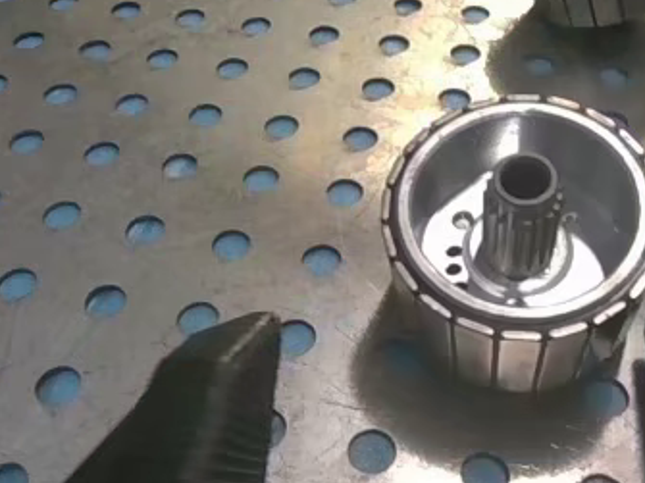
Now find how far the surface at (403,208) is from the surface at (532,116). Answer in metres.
In the real scene, the surface at (532,116) and the surface at (403,208) are separated by 0.023 m, point to point.

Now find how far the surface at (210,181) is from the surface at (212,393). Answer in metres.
In the real scene, the surface at (212,393) and the surface at (210,181) are separated by 0.058 m, point to point.

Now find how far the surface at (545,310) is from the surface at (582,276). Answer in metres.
In the real scene, the surface at (582,276) and the surface at (545,310) are separated by 0.013 m, point to point.

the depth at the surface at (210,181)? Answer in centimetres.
Along the camera's viewing axis, the surface at (210,181) is 13.3 cm out.

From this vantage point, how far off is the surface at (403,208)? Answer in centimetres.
The surface at (403,208) sits 9.8 cm from the camera.

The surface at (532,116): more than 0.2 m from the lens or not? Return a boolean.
false

